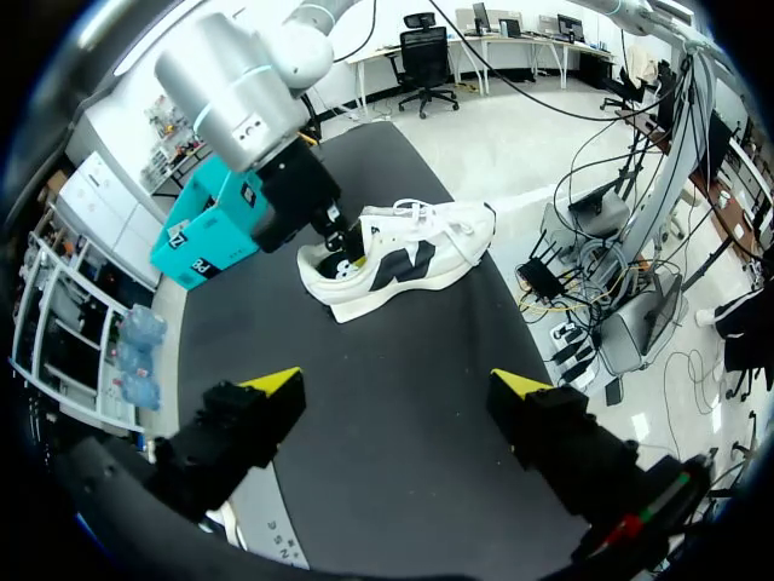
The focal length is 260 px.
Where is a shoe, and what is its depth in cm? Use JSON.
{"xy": [420, 245], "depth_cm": 32.5}
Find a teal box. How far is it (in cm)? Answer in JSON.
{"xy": [221, 202], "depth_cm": 40.0}
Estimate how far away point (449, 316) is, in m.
0.340
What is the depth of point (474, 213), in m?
0.341
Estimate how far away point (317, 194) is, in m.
0.232
